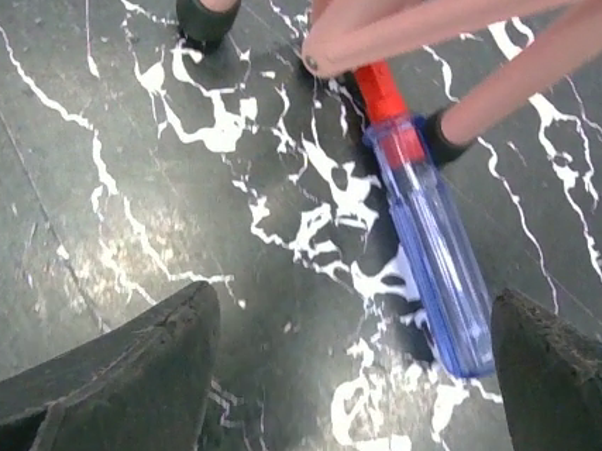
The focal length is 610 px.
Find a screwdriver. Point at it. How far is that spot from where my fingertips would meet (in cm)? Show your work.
Where the fingertips would meet: pixel (352, 298), depth ≈ 14.9 cm
Screwdriver: pixel (441, 251), depth ≈ 21.5 cm
Forward = object depth - fingertip depth = 21.5 - 14.9 = 6.6 cm
Right of the fingertips ≈ 3.0 cm
Down from the fingertips ≈ -0.9 cm
Straight-line distance = √(forward² + right² + down²) = √(6.6² + 3.0² + (-0.9)²) = 7.3 cm
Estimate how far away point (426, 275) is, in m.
0.216
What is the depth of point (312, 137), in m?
0.226
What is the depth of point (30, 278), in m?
0.188
